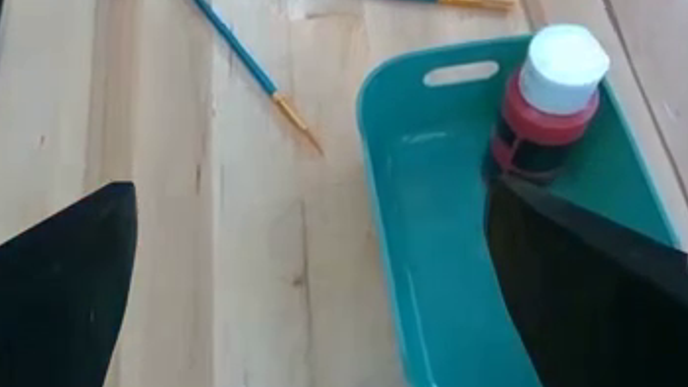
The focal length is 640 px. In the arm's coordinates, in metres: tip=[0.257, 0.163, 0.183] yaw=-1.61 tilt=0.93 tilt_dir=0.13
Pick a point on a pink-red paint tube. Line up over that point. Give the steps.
Pink-red paint tube: at (543, 109)
Spot straight below the gripper: (391, 381)
Offset right in the picture ≈ 0.066 m
Offset up in the picture ≈ 0.078 m
Picture right, in the arm's axes = (cos(yaw), sin(yaw)) = (cos(-1.61), sin(-1.61)) = (-0.039, -0.999)
Picture up, in the arm's axes = (-sin(yaw), cos(yaw)) = (0.999, -0.039)
Move = offset right × picture right + offset up × picture up = 0.066 × (-0.039, -0.999) + 0.078 × (0.999, -0.039) = (0.075, -0.069) m
Target = tip + move = (0.257, 0.163) + (0.075, -0.069) = (0.332, 0.094) m
Length of the move = √(0.075² + (-0.069)²) = 0.102 m
Lined up before moving (within 0.02 m)? 0.102 ≥ 0.02, so no
